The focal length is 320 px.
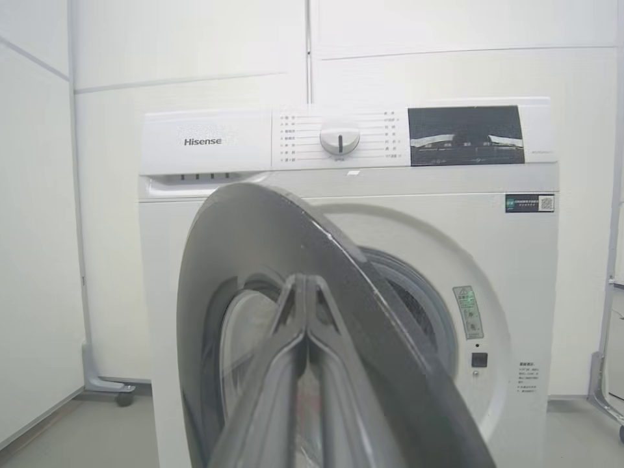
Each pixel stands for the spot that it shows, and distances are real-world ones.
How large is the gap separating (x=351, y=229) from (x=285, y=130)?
0.152 meters

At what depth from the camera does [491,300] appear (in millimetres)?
429

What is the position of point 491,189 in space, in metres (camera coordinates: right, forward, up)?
(0.225, 0.405, 0.056)

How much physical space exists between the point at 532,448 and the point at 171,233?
0.585 m

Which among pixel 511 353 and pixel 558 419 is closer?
pixel 511 353

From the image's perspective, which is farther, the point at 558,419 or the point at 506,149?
the point at 558,419

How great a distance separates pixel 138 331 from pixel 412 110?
1.040m

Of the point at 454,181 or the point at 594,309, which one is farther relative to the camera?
the point at 594,309

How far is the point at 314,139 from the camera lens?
15.75 inches

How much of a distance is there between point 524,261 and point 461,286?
0.082 m

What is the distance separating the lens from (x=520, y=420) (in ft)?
1.397

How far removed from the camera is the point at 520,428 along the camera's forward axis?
1.400 feet

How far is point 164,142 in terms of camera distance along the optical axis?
1.355 feet

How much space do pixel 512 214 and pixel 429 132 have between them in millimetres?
148

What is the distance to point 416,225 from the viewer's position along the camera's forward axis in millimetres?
419

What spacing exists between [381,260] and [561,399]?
1.062 metres

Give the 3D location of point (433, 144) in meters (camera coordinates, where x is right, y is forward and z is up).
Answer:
(0.150, 0.402, 0.111)

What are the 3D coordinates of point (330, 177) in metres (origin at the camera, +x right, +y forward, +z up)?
(0.023, 0.402, 0.070)

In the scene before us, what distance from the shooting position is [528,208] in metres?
0.405

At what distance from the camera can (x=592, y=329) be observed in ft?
3.246

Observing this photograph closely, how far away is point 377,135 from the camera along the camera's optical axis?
40.0cm
